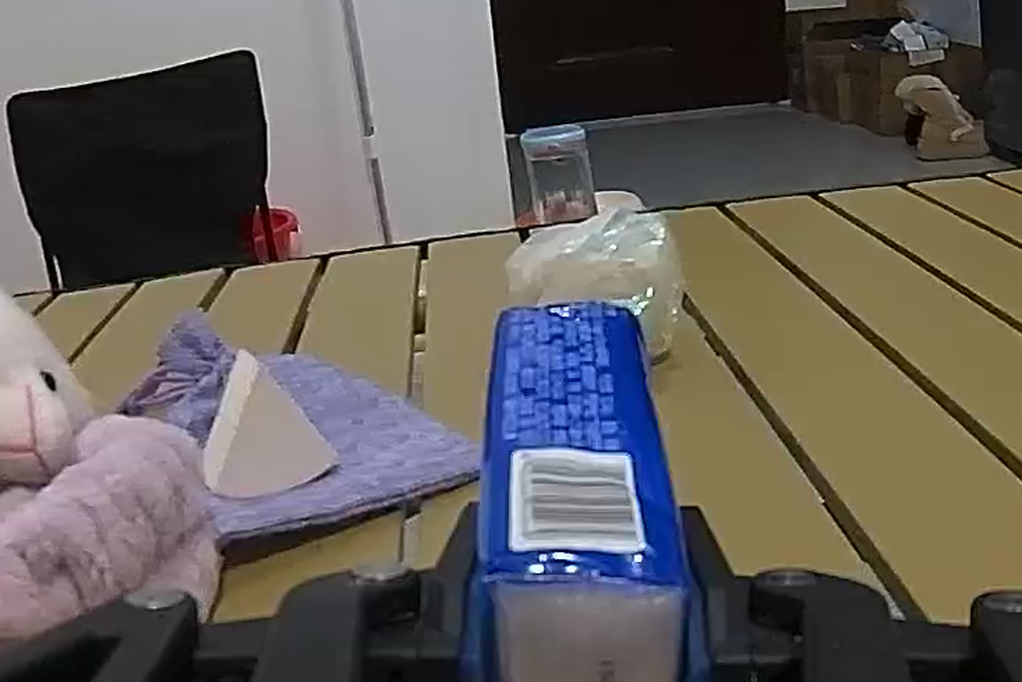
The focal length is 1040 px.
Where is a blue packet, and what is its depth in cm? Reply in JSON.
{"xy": [575, 438], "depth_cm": 12.9}
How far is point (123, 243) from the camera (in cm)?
127.3
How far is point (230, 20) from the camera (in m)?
1.683
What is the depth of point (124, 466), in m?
0.230
